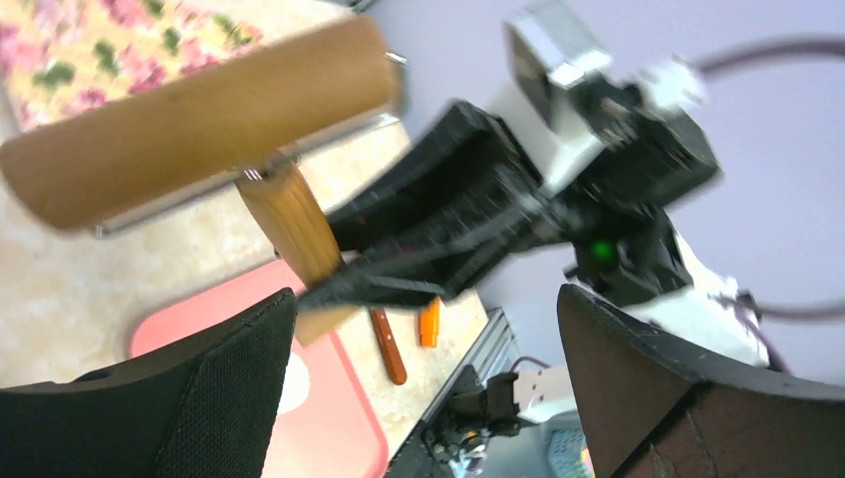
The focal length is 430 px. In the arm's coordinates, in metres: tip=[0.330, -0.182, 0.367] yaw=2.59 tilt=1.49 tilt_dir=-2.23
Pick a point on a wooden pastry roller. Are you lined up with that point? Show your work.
Wooden pastry roller: at (104, 168)
Where the gripper would land if it went straight down: (80, 414)
Gap right in the picture ≈ -0.094 m (as if seen from straight overhead; perspective puts the point's pixel right of the landing spot)
Gap up in the picture ≈ 0.010 m
Picture right, in the arm's axes = (cos(yaw), sin(yaw)) = (cos(2.59), sin(2.59)) = (-0.852, 0.524)
Picture up, in the arm's axes = (-sin(yaw), cos(yaw)) = (-0.524, -0.852)
Move = gap right * picture right + gap up * picture up = -0.094 * (-0.852, 0.524) + 0.010 * (-0.524, -0.852) = (0.075, -0.058) m
Target = tip + move = (0.330, -0.182) + (0.075, -0.058) = (0.405, -0.240) m
Length of the move = sqrt(0.075^2 + (-0.058)^2) = 0.095 m
Lined up (within 0.02 m)? 0.095 >= 0.02, so no
